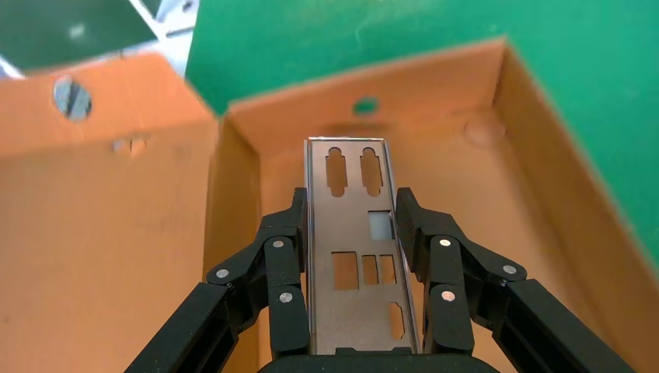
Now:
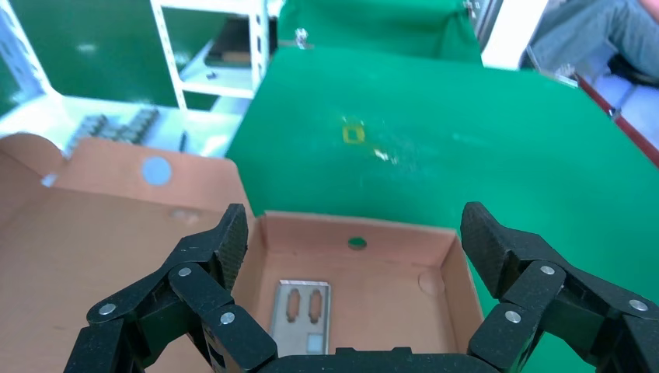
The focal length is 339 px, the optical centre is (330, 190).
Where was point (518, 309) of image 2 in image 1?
on the gripper
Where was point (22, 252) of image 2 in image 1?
out of view
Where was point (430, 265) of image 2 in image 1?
[477, 105]
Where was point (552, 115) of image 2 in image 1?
out of view
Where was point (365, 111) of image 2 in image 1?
out of view
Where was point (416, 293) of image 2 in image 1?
[465, 148]
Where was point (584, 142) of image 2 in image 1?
out of view
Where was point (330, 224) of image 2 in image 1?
[319, 93]
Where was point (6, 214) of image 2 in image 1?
out of view
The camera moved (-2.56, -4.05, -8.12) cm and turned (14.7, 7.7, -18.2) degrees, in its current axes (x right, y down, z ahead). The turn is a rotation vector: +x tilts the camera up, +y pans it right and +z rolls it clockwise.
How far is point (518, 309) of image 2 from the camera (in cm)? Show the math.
In image 1: it moves with the camera, so can't triangulate
Depth by eye ≈ 8.5 cm
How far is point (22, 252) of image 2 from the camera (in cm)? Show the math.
In image 1: out of view, so can't triangulate
Depth by eye ≈ 24.1 cm
